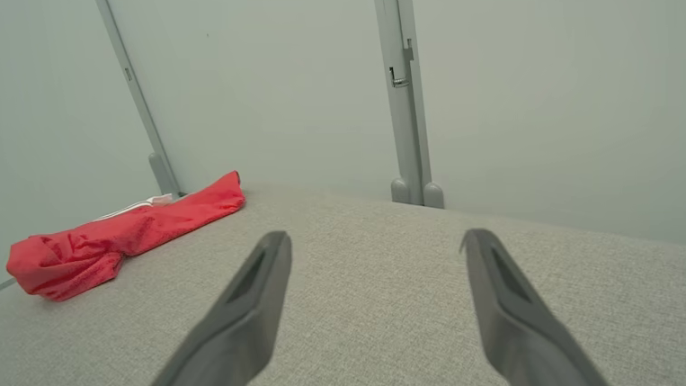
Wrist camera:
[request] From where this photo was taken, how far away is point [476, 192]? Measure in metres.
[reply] Roughly 0.739 metres from the viewpoint.
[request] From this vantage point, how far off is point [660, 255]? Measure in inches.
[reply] 12.7 inches, roughly.
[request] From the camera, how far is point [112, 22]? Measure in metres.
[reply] Roughly 1.219 metres from the viewpoint.
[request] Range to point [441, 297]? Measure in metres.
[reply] Estimated at 0.307 metres.
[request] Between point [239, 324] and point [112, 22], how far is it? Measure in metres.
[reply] Best guess: 1.373 metres.
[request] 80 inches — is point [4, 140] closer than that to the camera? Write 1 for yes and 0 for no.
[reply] 1
